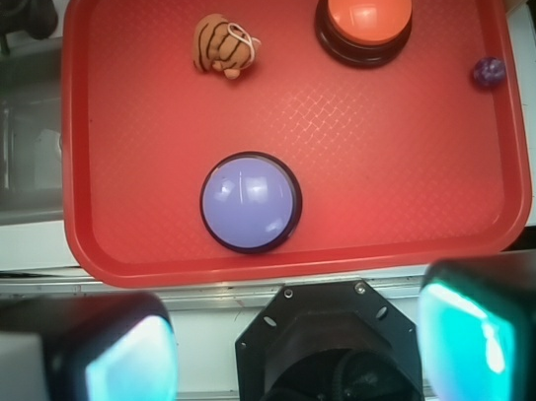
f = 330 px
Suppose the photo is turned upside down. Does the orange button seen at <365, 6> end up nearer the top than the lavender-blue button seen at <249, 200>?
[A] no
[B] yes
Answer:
A
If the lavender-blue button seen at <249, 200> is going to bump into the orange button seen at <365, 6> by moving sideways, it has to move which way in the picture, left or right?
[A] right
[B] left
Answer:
A
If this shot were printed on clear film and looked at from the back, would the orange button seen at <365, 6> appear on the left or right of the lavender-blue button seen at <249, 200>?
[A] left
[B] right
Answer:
A
